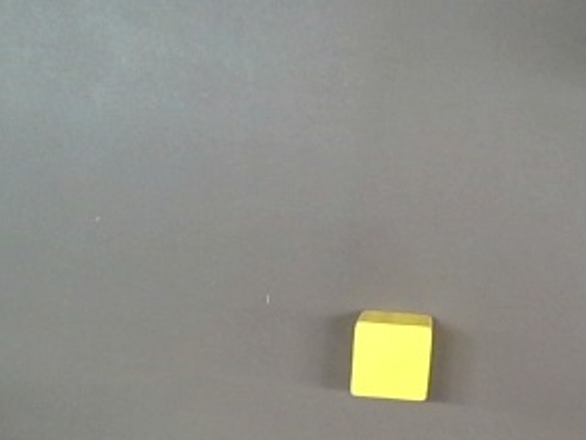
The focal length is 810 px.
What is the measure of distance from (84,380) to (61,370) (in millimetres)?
18

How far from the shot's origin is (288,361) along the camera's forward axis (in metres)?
0.574

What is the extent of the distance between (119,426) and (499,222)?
1.023 ft

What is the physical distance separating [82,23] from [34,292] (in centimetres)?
19.0

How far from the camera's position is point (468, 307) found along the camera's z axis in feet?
1.801

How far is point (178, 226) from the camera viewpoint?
583 millimetres

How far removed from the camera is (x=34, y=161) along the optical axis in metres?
0.599

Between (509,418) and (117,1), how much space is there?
39.2cm

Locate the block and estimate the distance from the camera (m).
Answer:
(395, 359), 0.505 m

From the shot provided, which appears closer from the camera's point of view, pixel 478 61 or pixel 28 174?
pixel 478 61

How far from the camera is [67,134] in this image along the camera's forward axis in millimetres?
593

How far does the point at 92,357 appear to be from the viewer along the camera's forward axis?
600 mm

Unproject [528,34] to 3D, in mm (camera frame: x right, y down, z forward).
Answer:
(156, -122, 534)

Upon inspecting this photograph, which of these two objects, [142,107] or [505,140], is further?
[142,107]

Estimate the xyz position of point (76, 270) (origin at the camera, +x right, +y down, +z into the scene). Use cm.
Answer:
(-15.2, 3.7, 59.8)

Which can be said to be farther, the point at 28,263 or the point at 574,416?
the point at 28,263

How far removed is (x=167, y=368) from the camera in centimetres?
59.0

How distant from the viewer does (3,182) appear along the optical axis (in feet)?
1.981
